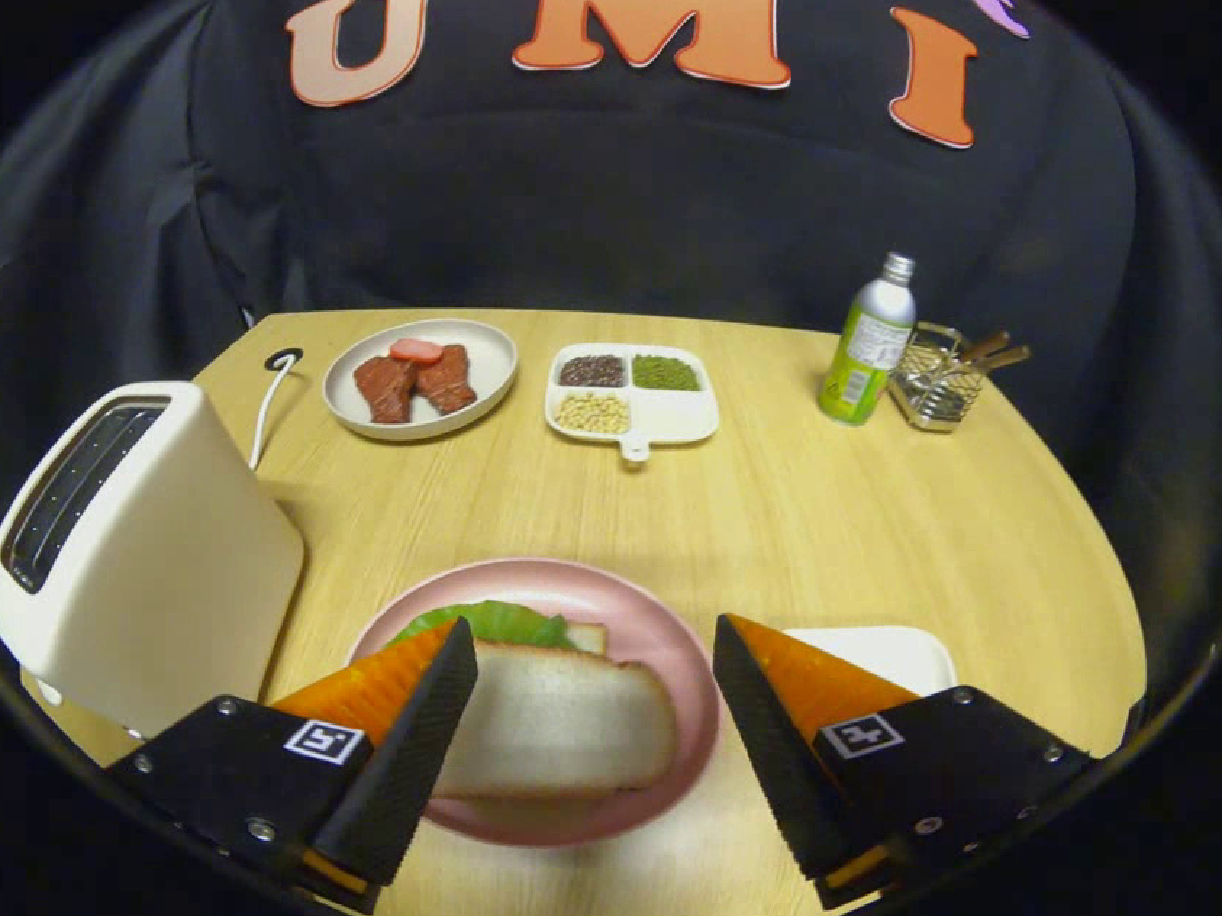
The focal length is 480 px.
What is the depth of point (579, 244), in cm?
63.9
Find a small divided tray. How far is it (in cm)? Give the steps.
Pixel: (670, 413)
Endpoints: (545, 403), (716, 403)
Size in the image = 716 − 545 = 171 px
Actual size ≈ 16.3 cm
Depth = focal length × actual size ÷ size in the image = 480 × 16.3 ÷ 171 = 45.8 cm
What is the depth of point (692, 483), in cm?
37.8
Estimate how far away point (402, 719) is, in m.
0.08
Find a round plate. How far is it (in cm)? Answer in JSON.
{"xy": [489, 345], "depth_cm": 50.7}
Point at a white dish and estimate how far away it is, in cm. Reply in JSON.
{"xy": [895, 652], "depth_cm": 23.0}
